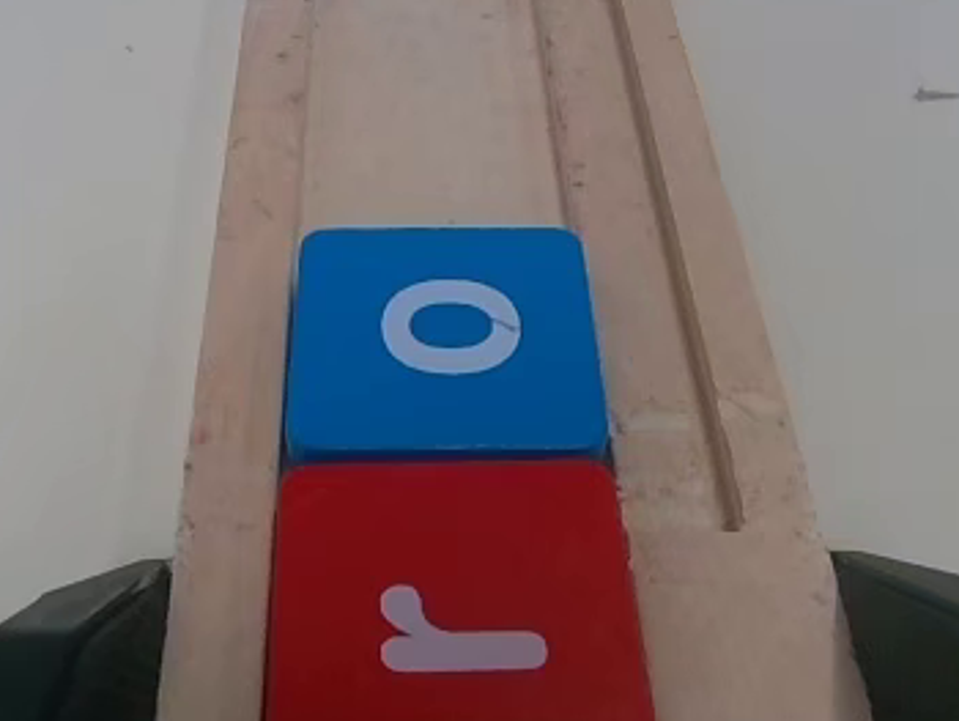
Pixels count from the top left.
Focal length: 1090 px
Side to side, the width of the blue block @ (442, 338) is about 3.1 centimeters.
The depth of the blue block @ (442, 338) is 11.0 centimeters.
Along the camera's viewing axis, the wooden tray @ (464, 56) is 14.6 centimeters out.
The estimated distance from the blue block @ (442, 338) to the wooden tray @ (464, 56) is 5.6 centimeters.
